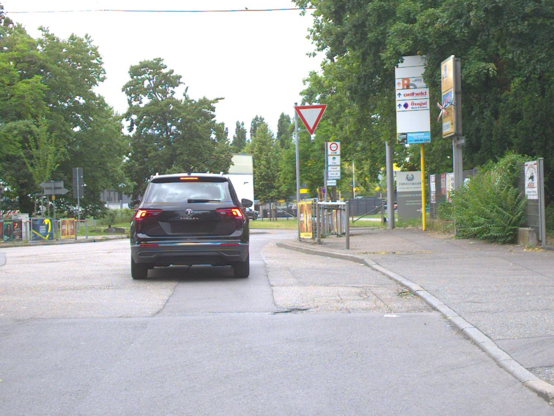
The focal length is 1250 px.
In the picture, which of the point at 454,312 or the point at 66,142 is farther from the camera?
the point at 66,142

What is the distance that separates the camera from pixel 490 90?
3724cm

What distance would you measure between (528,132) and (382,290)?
1168 cm

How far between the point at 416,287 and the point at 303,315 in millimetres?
3848

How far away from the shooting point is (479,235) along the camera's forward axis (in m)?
27.4

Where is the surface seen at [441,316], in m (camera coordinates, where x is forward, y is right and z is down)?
(13.41, 1.76, 1.15)

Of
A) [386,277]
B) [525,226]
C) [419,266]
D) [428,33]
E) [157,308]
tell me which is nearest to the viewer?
[157,308]

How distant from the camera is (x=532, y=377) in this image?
9363 millimetres

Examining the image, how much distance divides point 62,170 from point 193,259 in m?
50.8

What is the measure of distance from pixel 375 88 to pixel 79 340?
2964cm

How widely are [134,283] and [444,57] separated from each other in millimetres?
15771

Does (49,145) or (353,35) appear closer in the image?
(353,35)

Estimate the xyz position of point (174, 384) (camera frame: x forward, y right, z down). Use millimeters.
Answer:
(9667, -793, 1350)

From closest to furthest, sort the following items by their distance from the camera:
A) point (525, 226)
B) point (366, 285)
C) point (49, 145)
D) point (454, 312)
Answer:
point (454, 312), point (366, 285), point (525, 226), point (49, 145)

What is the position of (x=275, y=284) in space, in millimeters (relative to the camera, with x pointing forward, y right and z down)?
(18082, -22, 1097)

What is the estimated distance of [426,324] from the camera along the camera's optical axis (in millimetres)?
12715

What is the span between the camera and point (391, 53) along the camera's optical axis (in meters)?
34.3

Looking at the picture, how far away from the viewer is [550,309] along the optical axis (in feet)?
43.5

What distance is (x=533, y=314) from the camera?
1302 centimetres

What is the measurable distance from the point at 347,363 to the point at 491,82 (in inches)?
1096

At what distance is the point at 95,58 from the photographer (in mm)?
73909

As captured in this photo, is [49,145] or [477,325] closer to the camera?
[477,325]

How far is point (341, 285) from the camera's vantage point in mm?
17785
